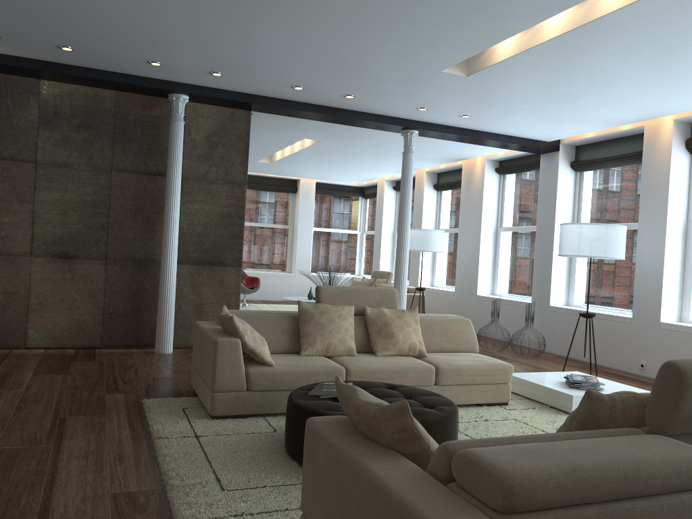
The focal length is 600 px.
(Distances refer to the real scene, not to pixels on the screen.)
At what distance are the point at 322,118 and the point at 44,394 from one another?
14.6 ft

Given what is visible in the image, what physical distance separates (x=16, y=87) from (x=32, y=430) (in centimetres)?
415

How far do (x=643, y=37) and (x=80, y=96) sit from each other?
5.54 m

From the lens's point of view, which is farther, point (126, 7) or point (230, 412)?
point (126, 7)

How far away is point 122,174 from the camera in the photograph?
6.76 m

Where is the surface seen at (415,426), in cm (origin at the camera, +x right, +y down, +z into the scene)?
(22, 54, 193)

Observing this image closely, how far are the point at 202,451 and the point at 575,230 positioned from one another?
186 inches

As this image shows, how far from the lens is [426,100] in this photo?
6672 mm

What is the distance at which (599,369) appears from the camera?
7.37 meters

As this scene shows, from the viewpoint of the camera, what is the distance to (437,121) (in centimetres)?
768

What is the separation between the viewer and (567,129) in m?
7.65

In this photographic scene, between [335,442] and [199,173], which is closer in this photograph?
[335,442]

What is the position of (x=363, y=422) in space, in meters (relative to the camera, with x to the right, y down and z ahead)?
(0.06, 0.56, 2.06)

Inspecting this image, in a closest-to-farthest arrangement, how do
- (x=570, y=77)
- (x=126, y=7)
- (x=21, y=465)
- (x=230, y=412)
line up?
(x=21, y=465), (x=230, y=412), (x=126, y=7), (x=570, y=77)

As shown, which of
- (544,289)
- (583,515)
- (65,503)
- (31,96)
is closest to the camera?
(583,515)

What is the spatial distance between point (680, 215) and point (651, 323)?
4.24 ft

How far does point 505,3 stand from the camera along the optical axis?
4.07m

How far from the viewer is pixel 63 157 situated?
257 inches

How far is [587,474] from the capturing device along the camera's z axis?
1616 millimetres

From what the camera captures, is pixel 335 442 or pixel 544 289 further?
pixel 544 289

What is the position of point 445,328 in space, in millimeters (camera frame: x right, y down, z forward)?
(919, 636, 5561)

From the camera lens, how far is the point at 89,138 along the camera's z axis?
662 cm

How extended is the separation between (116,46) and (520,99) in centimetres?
406
